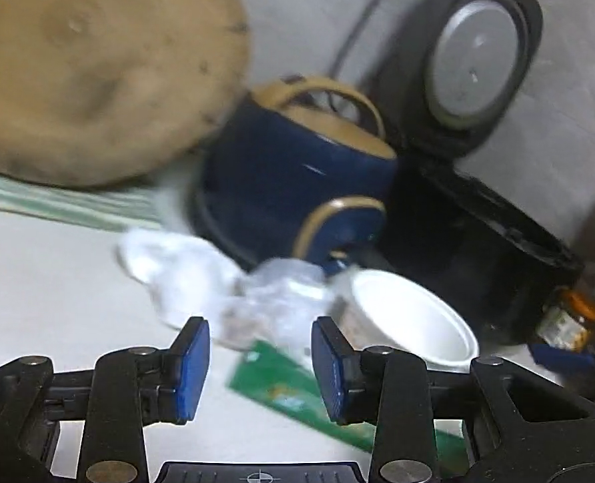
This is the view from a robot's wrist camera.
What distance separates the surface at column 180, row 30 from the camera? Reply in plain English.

About 0.512 m from the camera.

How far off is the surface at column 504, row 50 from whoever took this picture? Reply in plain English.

Depth: 0.712 m.

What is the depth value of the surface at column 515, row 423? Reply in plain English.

0.073 m, roughly.

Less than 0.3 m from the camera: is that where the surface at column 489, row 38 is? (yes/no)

no

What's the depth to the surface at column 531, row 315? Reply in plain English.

The surface at column 531, row 315 sits about 0.591 m away.

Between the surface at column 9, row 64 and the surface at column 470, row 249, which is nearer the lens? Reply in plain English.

The surface at column 9, row 64 is nearer the lens.

